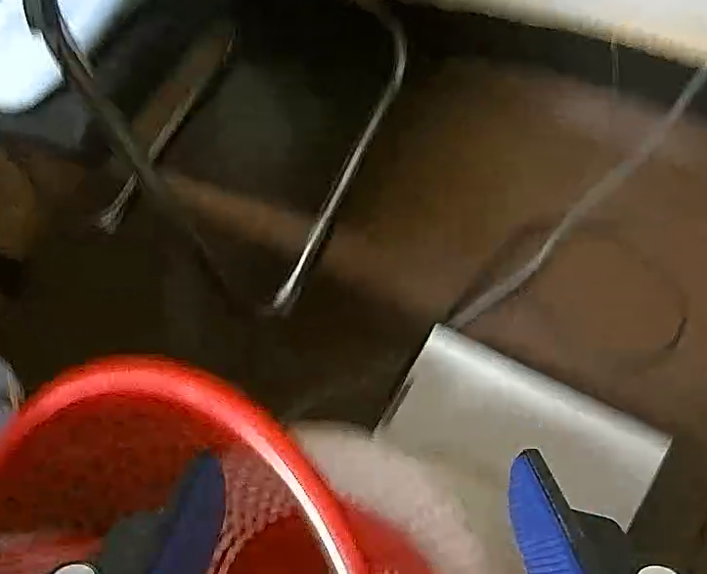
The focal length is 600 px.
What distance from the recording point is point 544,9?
744mm

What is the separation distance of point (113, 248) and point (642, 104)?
0.94 m

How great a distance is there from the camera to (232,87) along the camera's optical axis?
1.13 metres

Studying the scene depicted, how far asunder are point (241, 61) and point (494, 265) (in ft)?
2.31

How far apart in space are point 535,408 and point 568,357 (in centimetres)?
12.6

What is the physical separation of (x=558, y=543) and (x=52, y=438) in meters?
0.22

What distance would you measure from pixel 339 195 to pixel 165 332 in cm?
35.3

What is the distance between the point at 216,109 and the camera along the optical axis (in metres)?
1.12

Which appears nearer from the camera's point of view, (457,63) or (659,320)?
(659,320)

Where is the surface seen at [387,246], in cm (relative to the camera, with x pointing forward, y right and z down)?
(85.0, 4.8, -5.7)

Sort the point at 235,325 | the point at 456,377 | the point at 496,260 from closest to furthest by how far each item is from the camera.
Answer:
the point at 456,377 < the point at 496,260 < the point at 235,325

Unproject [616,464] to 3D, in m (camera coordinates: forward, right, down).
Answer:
(0.532, 0.258, 0.173)

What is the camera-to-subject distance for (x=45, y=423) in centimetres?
22.5

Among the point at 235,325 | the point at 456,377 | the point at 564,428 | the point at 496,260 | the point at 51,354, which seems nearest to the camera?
the point at 564,428

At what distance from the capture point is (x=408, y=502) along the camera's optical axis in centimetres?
31.0

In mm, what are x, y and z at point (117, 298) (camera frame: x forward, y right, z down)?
(1010, -418, 18)

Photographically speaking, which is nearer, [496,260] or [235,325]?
[496,260]

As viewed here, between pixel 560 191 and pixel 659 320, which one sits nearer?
pixel 659 320

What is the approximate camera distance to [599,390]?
661 mm

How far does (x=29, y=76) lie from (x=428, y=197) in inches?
22.02

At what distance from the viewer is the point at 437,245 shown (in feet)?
2.70

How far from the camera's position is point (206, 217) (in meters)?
1.00

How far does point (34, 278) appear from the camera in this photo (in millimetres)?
1136
